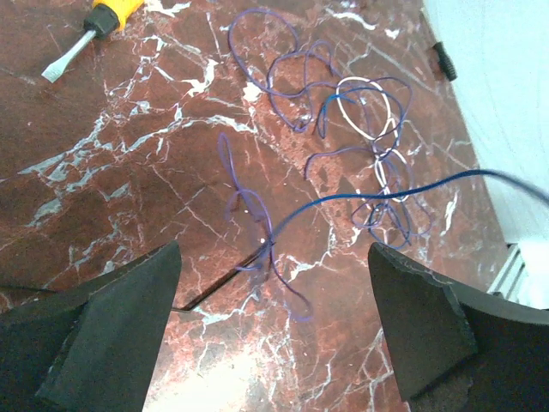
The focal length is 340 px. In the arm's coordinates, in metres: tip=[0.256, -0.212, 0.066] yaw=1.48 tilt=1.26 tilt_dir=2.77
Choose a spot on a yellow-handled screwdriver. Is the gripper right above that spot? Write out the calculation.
Yellow-handled screwdriver: pixel (109, 15)
Going straight down, the gripper lands at: (184, 262)
Gap right in the picture ≈ -0.064 m
Gap up in the picture ≈ 0.135 m
Picture right, in the arm's axes = (cos(yaw), sin(yaw)) = (cos(1.48), sin(1.48)) = (0.091, 0.996)
Picture up, in the arm's axes = (-sin(yaw), cos(yaw)) = (-0.996, 0.091)
Move = gap right × picture right + gap up × picture up = -0.064 × (0.091, 0.996) + 0.135 × (-0.996, 0.091) = (-0.140, -0.051) m
New position = tip + move = (0.256, -0.212) + (-0.140, -0.051) = (0.116, -0.263) m
Distance to move = √((-0.140)² + (-0.051)²) = 0.149 m
Lined up (within 0.02 m)? 0.149 ≥ 0.02, so no
